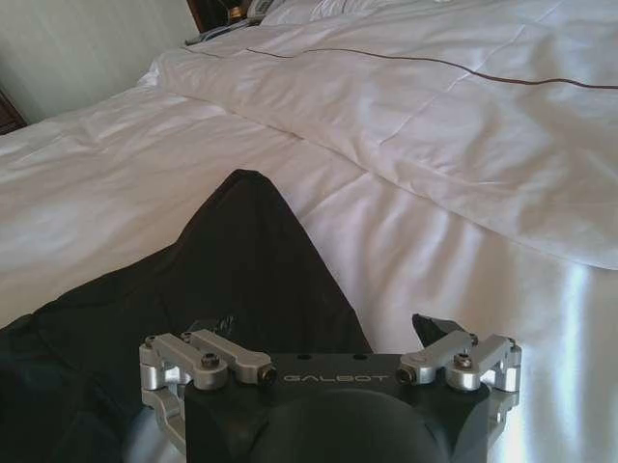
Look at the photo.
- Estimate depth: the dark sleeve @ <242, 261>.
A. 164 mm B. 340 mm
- B. 340 mm
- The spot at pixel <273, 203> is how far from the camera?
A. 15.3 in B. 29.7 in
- A. 15.3 in
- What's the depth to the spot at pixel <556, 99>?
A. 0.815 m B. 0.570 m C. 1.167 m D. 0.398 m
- D. 0.398 m
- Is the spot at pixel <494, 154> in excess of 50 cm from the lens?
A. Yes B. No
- B. No
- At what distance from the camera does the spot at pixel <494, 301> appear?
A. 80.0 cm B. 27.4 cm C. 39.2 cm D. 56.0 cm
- B. 27.4 cm
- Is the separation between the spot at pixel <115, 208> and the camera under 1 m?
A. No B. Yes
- B. Yes
